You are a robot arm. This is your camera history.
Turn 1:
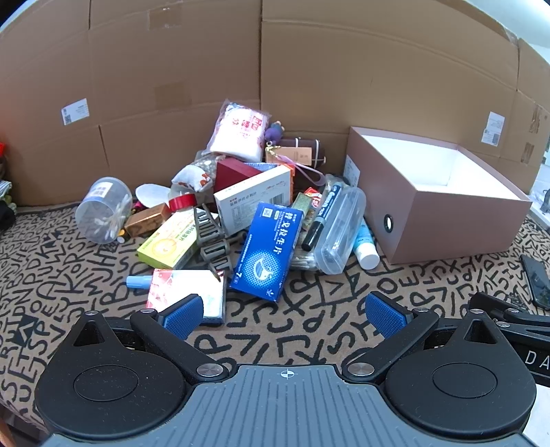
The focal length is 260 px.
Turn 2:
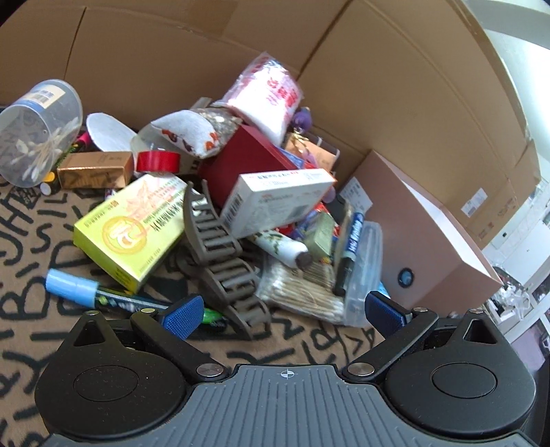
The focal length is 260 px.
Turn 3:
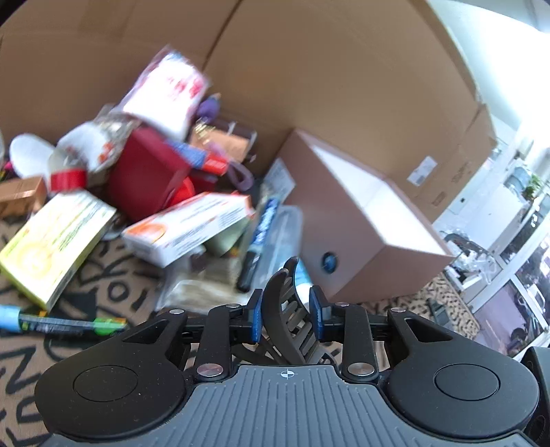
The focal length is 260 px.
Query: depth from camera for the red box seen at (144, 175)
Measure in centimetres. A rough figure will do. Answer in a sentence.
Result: The red box seen at (144, 175) appears at a camera distance of 22 cm.
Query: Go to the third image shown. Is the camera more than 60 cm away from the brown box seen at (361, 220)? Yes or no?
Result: no
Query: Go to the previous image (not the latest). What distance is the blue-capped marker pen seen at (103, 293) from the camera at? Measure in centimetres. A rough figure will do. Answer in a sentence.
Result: The z-distance from the camera to the blue-capped marker pen seen at (103, 293) is 14 cm.
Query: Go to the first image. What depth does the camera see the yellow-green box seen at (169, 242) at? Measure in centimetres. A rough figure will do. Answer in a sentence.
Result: The distance between the lens and the yellow-green box seen at (169, 242) is 33 cm.
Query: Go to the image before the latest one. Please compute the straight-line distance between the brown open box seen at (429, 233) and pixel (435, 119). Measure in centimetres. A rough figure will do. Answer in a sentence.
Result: A string stretched from the brown open box seen at (429, 233) to pixel (435, 119) would measure 27 cm.
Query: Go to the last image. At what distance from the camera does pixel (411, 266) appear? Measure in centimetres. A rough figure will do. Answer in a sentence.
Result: Relative to the camera, pixel (411, 266) sits at a depth of 33 cm.
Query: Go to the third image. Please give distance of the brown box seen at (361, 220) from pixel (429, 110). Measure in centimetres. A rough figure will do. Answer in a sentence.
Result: The distance of the brown box seen at (361, 220) from pixel (429, 110) is about 41 cm.
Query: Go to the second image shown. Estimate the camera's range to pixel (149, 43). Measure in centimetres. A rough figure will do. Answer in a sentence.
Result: Pixel (149, 43) appears at a camera distance of 23 cm.
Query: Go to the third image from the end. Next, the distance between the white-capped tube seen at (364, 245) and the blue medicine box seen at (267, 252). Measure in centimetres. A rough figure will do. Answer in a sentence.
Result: As the crow flies, the white-capped tube seen at (364, 245) to the blue medicine box seen at (267, 252) is 14 cm.
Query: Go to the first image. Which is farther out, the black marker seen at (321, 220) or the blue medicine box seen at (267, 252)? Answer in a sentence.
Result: Of the black marker seen at (321, 220) and the blue medicine box seen at (267, 252), the more remote from the camera is the black marker.
